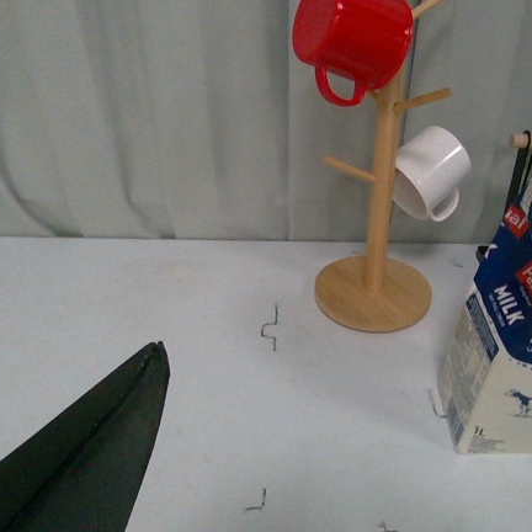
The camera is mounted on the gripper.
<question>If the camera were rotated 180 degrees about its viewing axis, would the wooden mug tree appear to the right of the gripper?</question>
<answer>no</answer>
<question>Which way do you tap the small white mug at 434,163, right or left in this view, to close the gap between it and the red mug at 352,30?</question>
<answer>left</answer>
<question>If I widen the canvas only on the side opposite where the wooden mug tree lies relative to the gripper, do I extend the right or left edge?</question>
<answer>left</answer>
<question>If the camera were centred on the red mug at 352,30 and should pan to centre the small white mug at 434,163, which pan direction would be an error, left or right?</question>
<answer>left</answer>
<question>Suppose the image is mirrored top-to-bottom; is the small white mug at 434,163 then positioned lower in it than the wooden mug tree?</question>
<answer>yes</answer>
